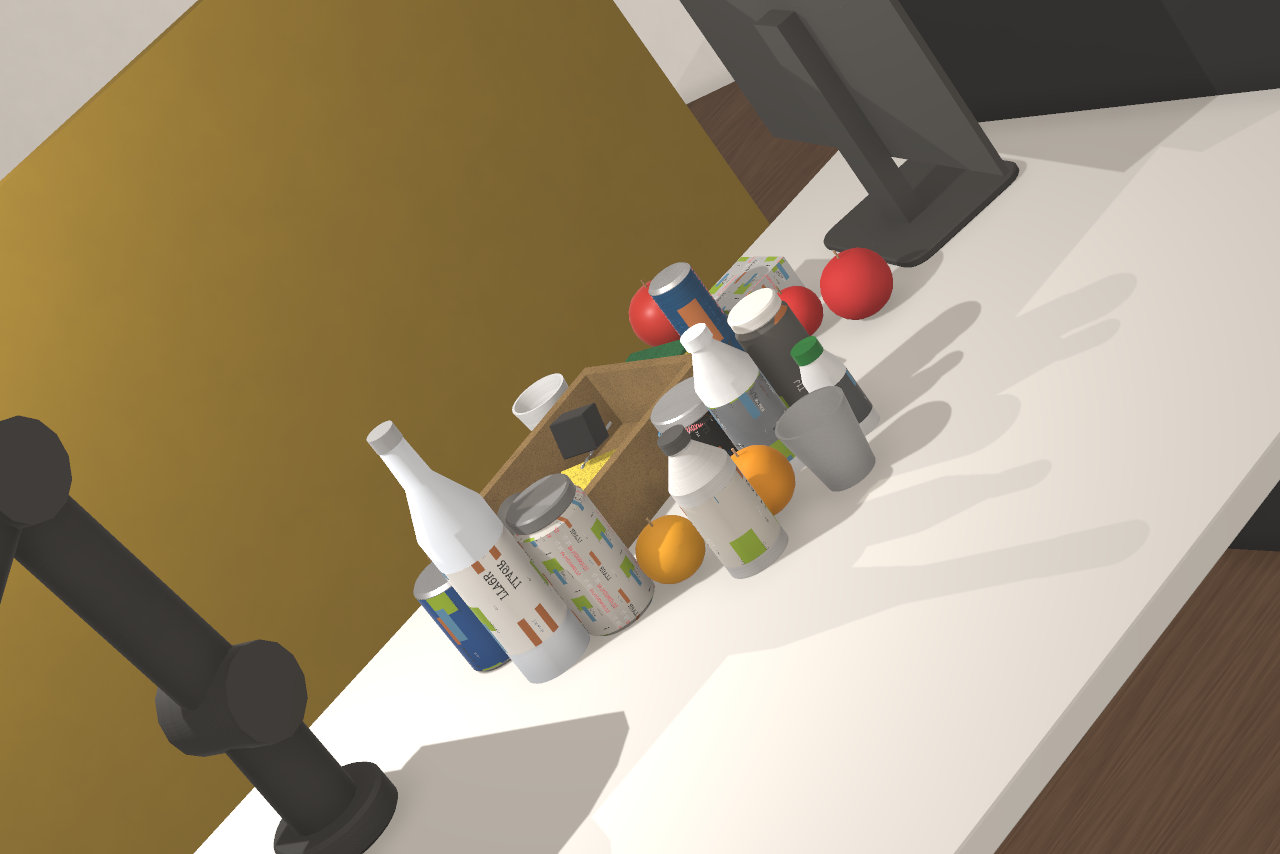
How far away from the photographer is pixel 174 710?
9.219ft

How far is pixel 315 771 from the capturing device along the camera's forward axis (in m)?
2.84

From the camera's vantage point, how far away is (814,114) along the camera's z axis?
3296 millimetres

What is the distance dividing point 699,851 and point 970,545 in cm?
37.4

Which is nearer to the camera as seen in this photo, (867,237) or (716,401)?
(716,401)

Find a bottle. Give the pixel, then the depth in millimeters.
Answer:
(721,504), 2787 millimeters

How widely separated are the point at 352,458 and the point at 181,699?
2.491ft

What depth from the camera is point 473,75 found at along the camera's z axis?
359.4 cm

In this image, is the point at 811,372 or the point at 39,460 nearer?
the point at 39,460

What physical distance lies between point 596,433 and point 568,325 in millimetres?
573

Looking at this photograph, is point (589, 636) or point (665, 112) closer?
point (589, 636)

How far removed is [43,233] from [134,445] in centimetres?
25.9

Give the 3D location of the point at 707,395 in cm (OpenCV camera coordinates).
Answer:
(6.6, -3.1, 290.2)

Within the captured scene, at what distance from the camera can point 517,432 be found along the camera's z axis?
11.924ft

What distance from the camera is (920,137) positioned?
3098 millimetres

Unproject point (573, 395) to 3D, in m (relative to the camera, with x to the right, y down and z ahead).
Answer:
(-0.072, -0.034, 3.231)

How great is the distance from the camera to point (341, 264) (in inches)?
137.54

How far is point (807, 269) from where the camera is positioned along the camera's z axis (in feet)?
10.87

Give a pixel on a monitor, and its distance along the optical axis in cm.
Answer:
(864, 111), 317.1 cm
